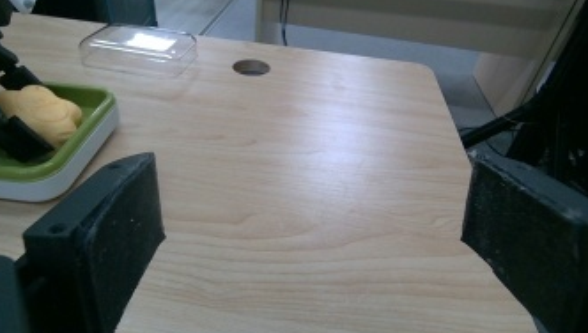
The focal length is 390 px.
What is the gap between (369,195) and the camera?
330mm

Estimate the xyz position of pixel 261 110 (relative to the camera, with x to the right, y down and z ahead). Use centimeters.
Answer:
(-3.6, -6.1, 42.2)

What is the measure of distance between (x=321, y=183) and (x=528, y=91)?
4.987ft

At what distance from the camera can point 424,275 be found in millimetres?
269

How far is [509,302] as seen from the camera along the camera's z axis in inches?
10.10

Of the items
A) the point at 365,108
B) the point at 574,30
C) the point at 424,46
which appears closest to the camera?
the point at 365,108

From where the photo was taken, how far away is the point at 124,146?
0.35 meters

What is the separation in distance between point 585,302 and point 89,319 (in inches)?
3.44

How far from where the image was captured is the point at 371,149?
0.38m

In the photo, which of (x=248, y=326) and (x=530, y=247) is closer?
(x=530, y=247)

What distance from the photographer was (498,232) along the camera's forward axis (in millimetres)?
88

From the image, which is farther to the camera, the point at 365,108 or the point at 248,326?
the point at 365,108

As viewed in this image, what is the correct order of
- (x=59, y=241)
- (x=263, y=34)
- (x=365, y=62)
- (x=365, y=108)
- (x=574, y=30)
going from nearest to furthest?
(x=59, y=241) < (x=365, y=108) < (x=365, y=62) < (x=574, y=30) < (x=263, y=34)

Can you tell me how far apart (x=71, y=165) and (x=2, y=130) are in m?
0.05

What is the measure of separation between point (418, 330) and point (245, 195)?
161 millimetres

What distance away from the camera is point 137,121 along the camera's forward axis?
0.39 metres

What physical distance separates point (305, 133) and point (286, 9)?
3.807 feet

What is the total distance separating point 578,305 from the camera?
6.9 centimetres

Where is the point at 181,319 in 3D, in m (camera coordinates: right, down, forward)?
(-0.068, 0.092, 0.232)

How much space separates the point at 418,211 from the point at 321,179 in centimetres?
8.6

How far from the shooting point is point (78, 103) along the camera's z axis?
1.193 ft

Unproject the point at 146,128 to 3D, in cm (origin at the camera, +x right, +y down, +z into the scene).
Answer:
(-14.7, -3.8, 38.1)

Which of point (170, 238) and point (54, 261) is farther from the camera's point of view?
point (170, 238)
